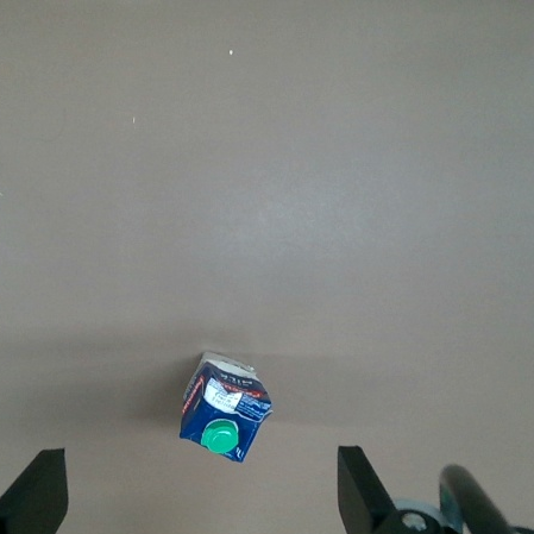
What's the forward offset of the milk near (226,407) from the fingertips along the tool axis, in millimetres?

Approximately 255 millimetres

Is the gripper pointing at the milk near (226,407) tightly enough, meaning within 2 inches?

No

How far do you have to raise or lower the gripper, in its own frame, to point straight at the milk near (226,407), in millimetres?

Down: 81 millimetres

